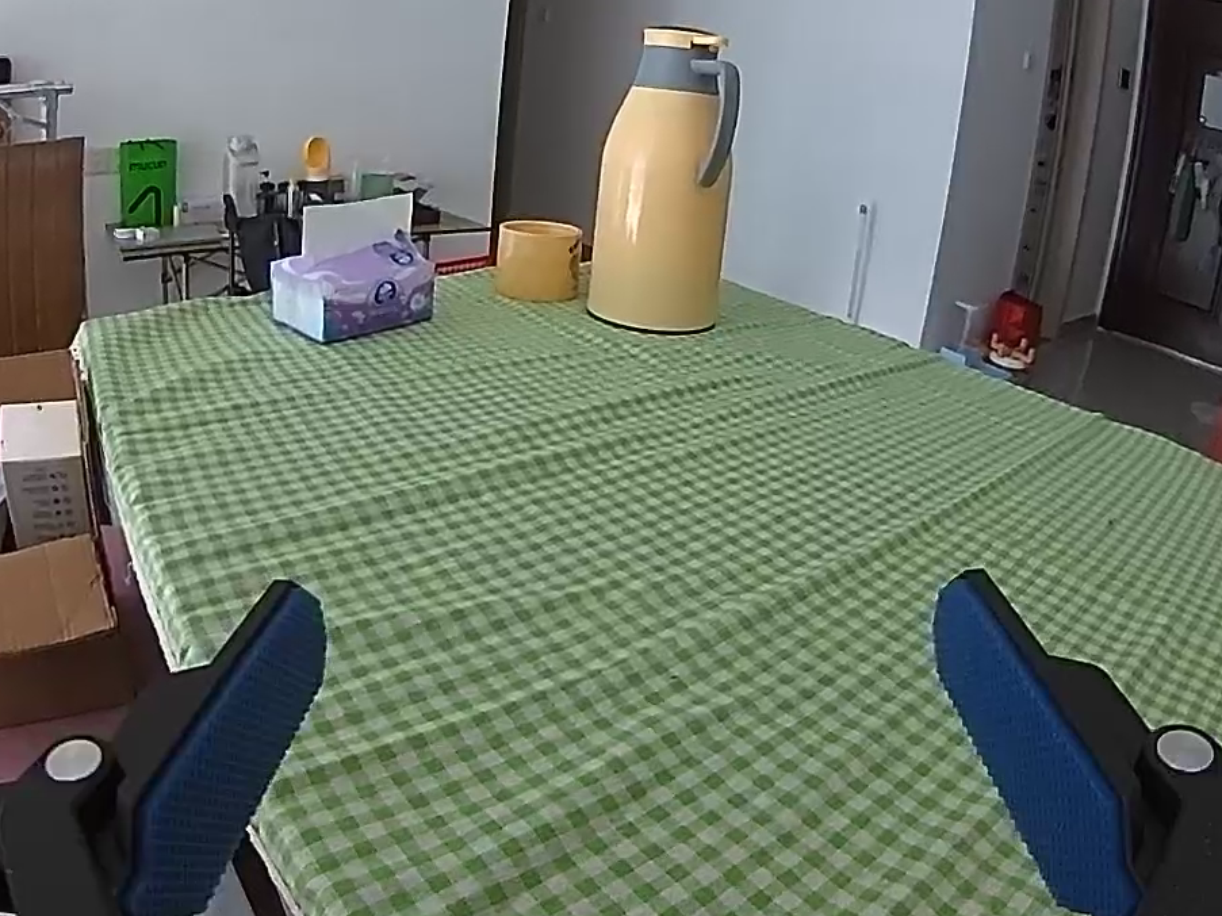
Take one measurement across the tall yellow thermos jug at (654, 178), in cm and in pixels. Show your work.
Physical span ~ 13.2 cm
Edge pixels: (601, 173), (729, 186)
Span in the image = sqrt((729 - 601)**2 + (186 - 173)**2) = 129 px
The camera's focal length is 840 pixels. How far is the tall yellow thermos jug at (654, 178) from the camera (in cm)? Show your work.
Depth = focal length * physical span / span in the image = 840 * 13.2 / 129 = 86.0 cm
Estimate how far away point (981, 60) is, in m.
2.798
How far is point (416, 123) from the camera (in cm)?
291.6
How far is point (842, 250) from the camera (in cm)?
326.8
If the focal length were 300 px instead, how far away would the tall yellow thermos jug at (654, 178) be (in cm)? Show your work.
Depth = focal length * physical span / span in the image = 300 * 13.2 / 129 = 30.7 cm
